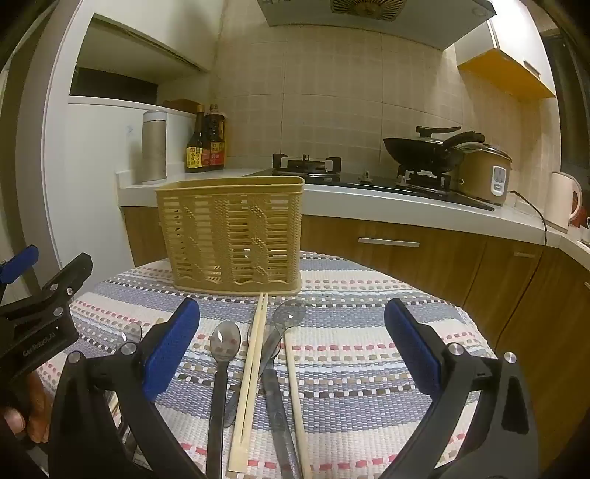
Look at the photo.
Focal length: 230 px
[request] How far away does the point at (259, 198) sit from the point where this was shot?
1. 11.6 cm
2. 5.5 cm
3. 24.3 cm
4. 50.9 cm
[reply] 3.
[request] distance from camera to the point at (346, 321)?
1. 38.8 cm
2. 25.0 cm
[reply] 2.
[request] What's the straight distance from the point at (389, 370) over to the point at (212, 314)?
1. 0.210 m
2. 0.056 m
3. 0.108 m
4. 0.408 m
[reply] 1.
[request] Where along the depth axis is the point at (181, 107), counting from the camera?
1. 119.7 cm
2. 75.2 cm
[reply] 2.
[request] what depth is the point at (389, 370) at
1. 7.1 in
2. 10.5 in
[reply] 1.
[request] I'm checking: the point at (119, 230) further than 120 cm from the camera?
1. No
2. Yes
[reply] 1.
